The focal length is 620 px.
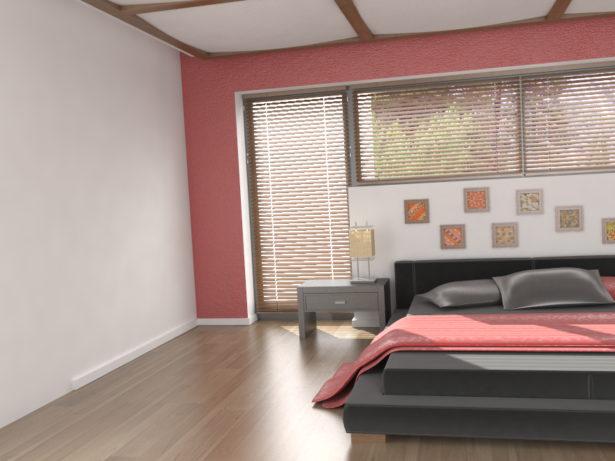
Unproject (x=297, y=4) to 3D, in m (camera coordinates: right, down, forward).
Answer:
(-0.06, -1.43, 3.93)

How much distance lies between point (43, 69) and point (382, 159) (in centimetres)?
282

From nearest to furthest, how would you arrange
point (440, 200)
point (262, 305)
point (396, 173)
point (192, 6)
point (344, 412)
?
point (344, 412) < point (192, 6) < point (440, 200) < point (396, 173) < point (262, 305)

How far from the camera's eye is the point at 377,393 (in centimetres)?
297

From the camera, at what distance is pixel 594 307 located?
408 cm

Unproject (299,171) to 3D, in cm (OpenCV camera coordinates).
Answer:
(-7, -53, 562)

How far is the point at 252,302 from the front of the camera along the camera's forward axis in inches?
228

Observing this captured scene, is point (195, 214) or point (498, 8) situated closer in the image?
point (498, 8)

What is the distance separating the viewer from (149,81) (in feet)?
16.6

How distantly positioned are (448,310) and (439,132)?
5.86ft

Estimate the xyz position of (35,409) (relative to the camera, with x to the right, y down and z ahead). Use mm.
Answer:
(-1563, 1029, 3593)

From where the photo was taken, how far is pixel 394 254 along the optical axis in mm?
5187

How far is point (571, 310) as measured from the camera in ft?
13.2

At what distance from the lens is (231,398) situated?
3592 mm

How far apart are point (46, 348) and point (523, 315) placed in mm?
2881

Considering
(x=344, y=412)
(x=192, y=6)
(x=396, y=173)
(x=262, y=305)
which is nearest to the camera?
(x=344, y=412)

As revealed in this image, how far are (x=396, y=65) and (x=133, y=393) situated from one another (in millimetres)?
3282

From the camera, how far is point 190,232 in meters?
5.71

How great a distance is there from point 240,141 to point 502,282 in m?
2.63

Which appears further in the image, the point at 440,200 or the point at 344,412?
the point at 440,200

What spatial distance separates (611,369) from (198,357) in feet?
9.38

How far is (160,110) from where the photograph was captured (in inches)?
205

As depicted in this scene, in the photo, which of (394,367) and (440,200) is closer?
(394,367)
